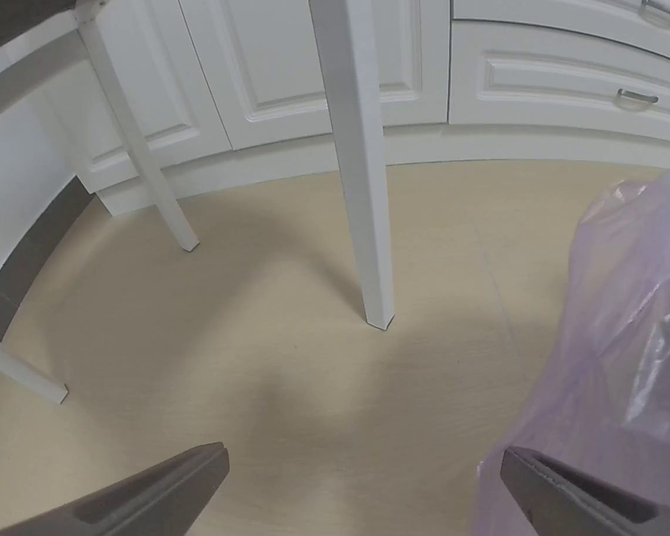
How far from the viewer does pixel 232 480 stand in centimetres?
25.3

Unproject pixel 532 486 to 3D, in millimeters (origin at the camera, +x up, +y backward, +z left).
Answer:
(-61, -61, -55)

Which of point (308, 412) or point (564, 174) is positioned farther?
point (564, 174)

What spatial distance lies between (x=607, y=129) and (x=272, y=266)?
2.293ft

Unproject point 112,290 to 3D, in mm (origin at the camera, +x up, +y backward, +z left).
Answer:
(-32, -492, 410)

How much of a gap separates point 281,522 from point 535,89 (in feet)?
2.36

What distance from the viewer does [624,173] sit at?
484mm

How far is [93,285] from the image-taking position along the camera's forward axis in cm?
51.7

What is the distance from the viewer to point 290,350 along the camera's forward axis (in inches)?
13.60

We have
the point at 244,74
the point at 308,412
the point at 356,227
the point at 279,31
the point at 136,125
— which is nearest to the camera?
the point at 356,227

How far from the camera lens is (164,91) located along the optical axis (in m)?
0.47

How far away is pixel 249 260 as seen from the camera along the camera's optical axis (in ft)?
1.54

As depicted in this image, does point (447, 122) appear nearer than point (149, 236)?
Yes

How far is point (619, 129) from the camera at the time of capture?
0.44 m

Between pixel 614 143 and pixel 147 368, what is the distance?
3.120 ft

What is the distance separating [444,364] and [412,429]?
0.08 meters

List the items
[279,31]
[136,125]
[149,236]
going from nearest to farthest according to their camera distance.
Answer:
[136,125], [279,31], [149,236]

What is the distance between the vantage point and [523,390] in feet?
0.85

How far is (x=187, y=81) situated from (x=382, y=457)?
2.042 ft

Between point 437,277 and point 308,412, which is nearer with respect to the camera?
point 308,412

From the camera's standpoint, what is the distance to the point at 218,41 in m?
0.42

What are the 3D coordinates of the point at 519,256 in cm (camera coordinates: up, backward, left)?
(2.1, -38.0, -25.5)

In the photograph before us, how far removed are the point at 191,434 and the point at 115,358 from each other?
0.650 feet
